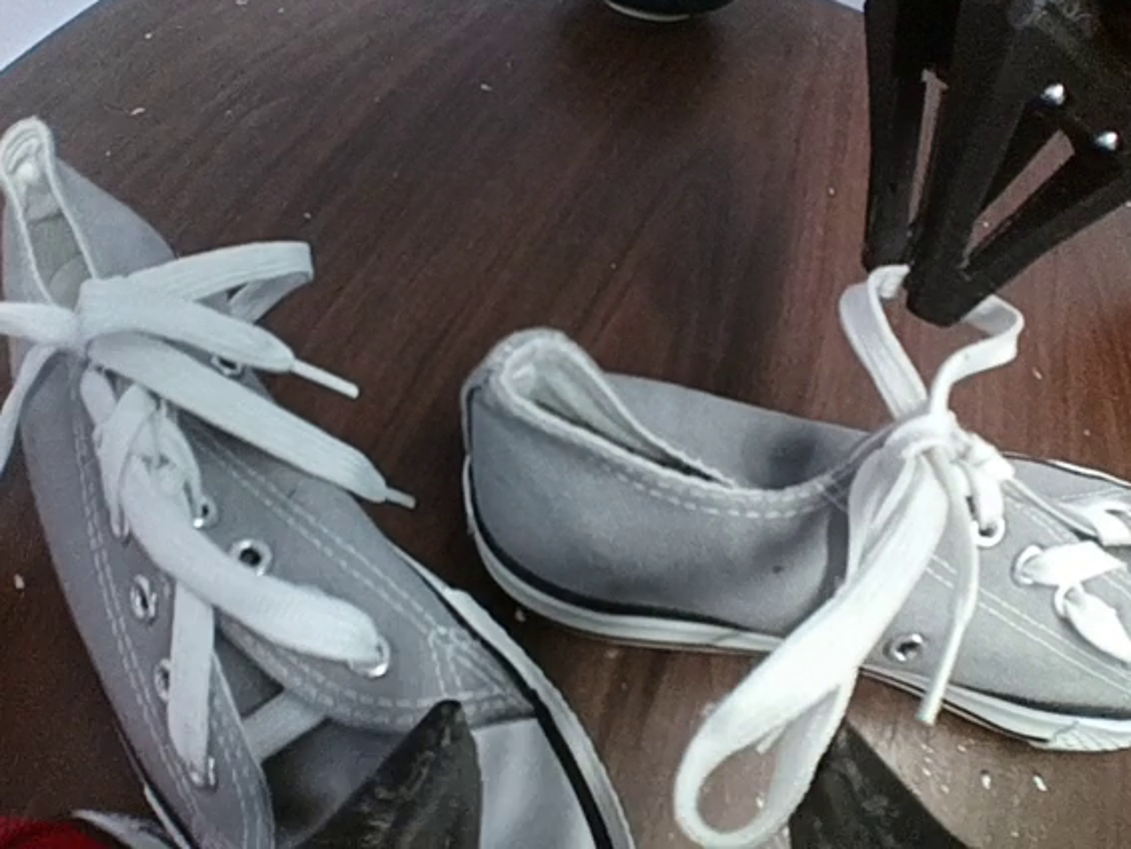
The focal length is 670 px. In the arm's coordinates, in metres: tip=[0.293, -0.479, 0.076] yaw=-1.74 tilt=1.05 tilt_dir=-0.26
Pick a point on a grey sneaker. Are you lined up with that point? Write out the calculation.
Grey sneaker: pixel (269, 643)
Going straight down, the gripper lands at: (605, 754)
Error right in the picture: about -0.063 m
Error up in the picture: about 0.011 m
Picture right, in the arm's axes = (cos(yaw), sin(yaw)) = (cos(-1.74), sin(-1.74)) = (-0.168, -0.986)
Picture up, in the arm's axes = (-sin(yaw), cos(yaw)) = (0.986, -0.168)
Move = error right * picture right + error up * picture up = -0.063 * (-0.168, -0.986) + 0.011 * (0.986, -0.168) = (0.021, 0.060) m
Target = tip + move = (0.293, -0.479) + (0.021, 0.060) = (0.314, -0.419) m
Distance to move = sqrt(0.021^2 + 0.060^2) = 0.064 m
Lined up (within 0.02 m)? 0.064 >= 0.02, so no
